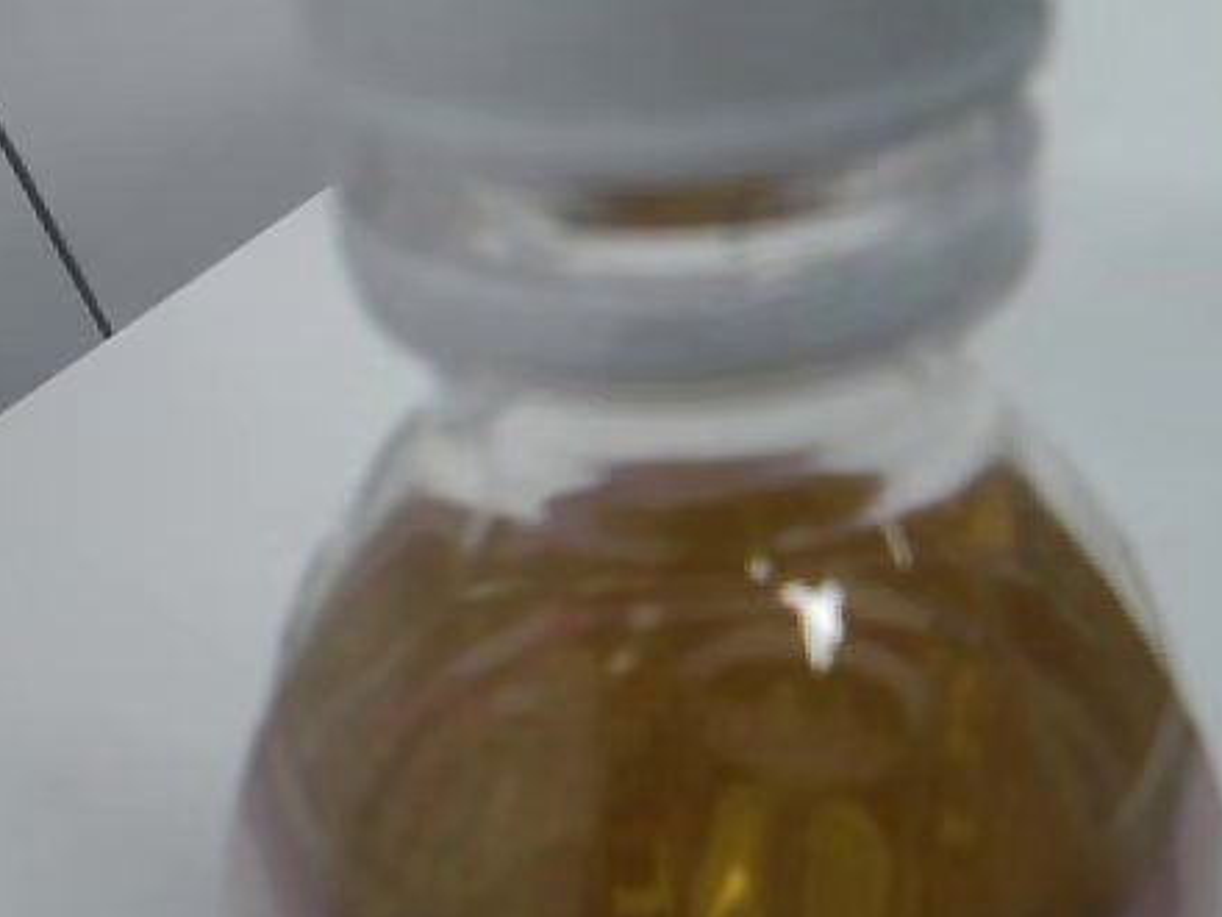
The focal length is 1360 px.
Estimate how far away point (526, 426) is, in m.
0.419
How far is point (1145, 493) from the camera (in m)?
0.348
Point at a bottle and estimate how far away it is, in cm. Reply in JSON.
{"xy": [840, 629], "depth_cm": 34.2}
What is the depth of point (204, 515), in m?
0.413
